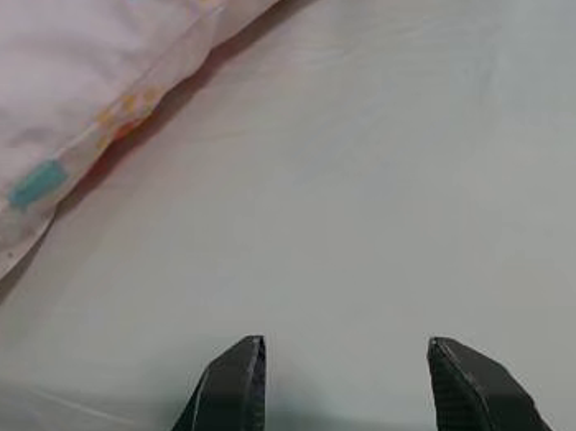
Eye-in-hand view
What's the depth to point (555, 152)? 34.6 centimeters
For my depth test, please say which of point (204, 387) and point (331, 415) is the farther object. Point (331, 415)
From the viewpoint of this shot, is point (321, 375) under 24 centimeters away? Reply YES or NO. NO
